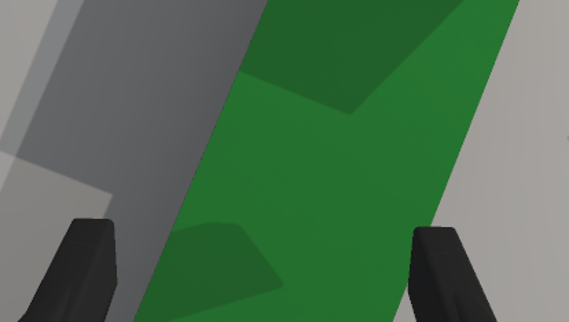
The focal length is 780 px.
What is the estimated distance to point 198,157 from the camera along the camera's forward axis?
7.15 inches

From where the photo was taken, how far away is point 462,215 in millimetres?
189

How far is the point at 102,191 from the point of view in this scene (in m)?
0.179

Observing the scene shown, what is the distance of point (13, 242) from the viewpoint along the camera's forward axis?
0.581 ft

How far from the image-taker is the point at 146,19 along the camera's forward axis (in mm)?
180

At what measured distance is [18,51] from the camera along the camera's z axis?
0.580ft

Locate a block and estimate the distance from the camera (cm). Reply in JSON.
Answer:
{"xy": [318, 176], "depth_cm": 15.9}

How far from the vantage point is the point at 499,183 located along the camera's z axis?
19.0 centimetres
